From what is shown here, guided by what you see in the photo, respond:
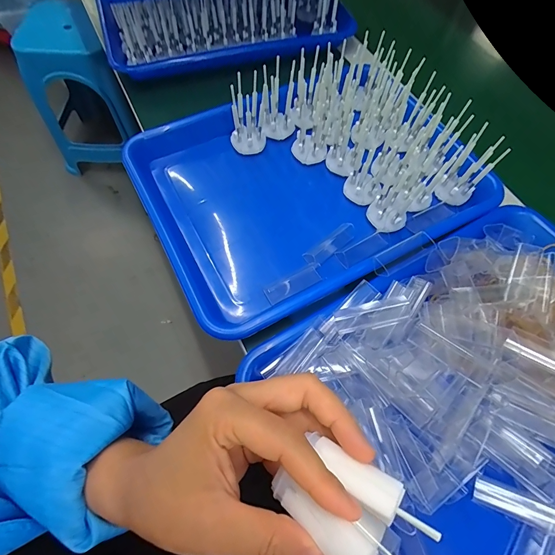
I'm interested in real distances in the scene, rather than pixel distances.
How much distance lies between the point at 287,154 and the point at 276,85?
7.0cm

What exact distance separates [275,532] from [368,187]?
0.30 meters

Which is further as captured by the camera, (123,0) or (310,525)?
(123,0)

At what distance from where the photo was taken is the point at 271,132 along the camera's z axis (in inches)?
14.73

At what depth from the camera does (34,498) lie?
0.19 meters

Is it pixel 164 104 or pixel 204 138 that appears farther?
pixel 164 104

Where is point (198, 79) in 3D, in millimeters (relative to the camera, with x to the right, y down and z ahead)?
(-108, -269, 451)

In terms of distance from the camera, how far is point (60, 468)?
19.0 centimetres

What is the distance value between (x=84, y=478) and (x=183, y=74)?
0.45m

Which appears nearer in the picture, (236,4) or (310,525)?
(310,525)

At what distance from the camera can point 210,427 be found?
16.0 cm

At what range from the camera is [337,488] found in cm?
15.0

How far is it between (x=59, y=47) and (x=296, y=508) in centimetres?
126.6

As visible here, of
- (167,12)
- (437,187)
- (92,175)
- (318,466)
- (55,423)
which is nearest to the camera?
(318,466)

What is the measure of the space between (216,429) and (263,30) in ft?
1.63

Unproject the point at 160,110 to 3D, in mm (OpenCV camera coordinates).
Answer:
(-161, -231, 457)

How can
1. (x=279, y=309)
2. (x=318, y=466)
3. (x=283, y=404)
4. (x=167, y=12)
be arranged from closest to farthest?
(x=318, y=466), (x=283, y=404), (x=279, y=309), (x=167, y=12)

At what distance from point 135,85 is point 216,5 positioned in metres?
0.14

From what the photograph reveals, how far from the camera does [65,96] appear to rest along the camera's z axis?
1168 mm

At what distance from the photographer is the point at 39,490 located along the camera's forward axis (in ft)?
0.62

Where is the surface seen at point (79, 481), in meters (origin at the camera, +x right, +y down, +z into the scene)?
(-0.113, 0.117, 0.190)

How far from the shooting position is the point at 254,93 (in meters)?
0.34

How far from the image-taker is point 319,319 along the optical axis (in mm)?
255
